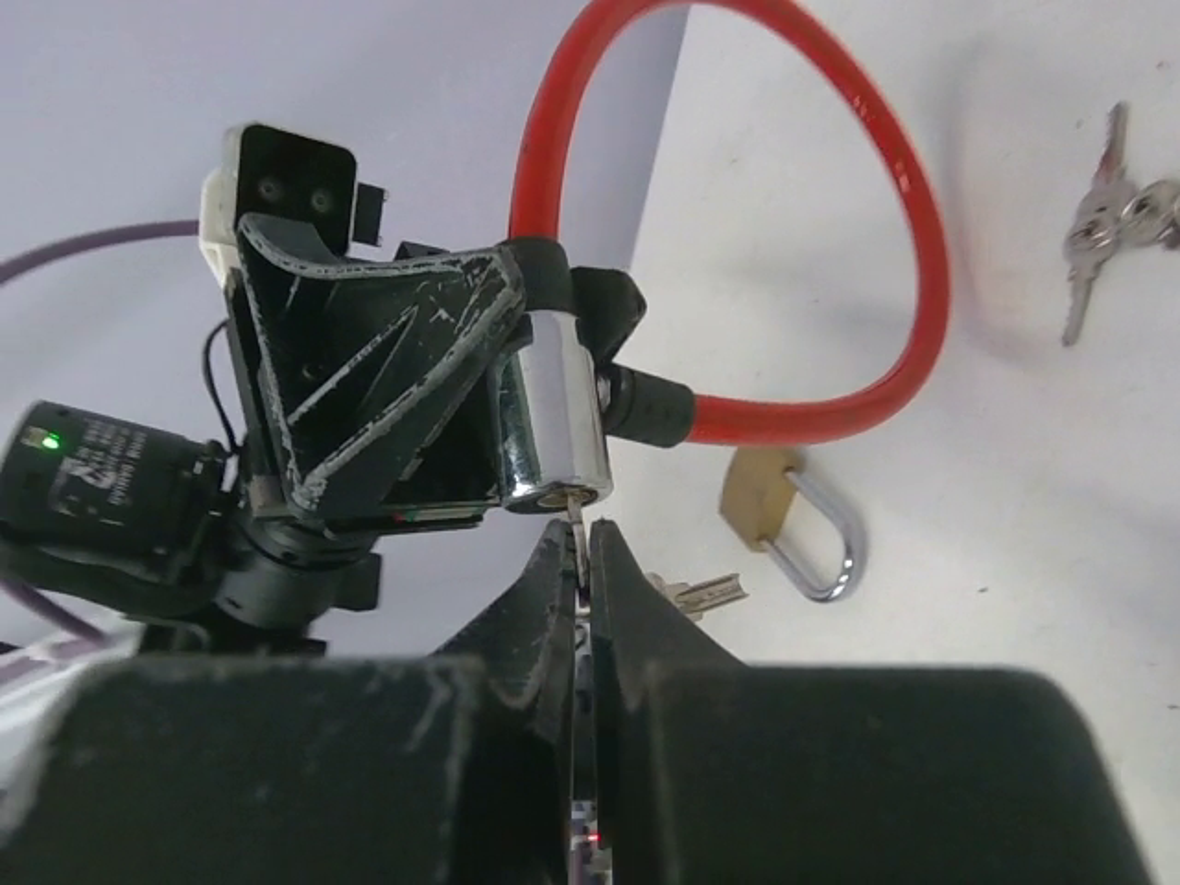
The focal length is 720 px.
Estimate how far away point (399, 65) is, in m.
0.660
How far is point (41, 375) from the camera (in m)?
0.650
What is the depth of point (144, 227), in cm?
63.7
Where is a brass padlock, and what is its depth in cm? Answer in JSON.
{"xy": [764, 480], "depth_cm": 38.0}
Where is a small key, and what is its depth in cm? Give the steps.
Position in the image: (1149, 216)
Edge pixels: (1146, 245), (1152, 183)
Apparent size = √((1152 − 1146)² + (245 − 183)²) = 62 px
Actual size ≈ 1.9 cm
Depth = focal length × actual size / apparent size = 720 × 1.9 / 62 = 22.1 cm
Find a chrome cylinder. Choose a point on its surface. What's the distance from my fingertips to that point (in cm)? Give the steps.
Where the fingertips would meet: pixel (585, 532), depth ≈ 14.9 cm
Chrome cylinder: pixel (542, 378), depth ≈ 15.0 cm
Forward = object depth − fingertip depth = 15.0 − 14.9 = 0.1 cm
Right of the fingertips ≈ -0.9 cm
Down from the fingertips ≈ -3.2 cm
Distance = √(forward² + right² + down²) = √(0.1² + (-0.9)² + (-3.2)²) = 3.3 cm
